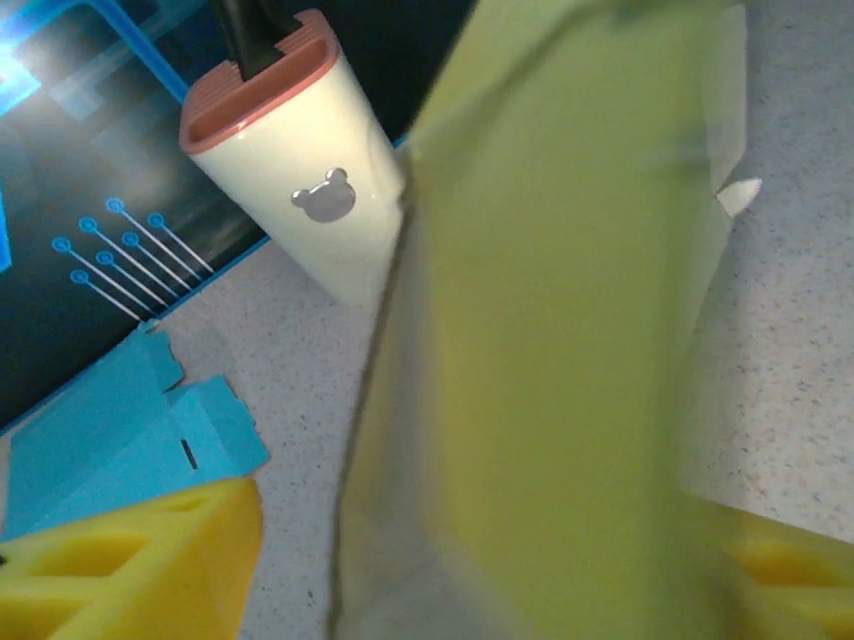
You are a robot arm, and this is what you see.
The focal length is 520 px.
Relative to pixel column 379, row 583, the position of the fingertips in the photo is higher.
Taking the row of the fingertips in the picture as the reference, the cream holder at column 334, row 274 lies above it.
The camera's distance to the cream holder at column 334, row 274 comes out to 45.9 cm.
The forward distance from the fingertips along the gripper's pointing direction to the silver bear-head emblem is 32.8 cm.
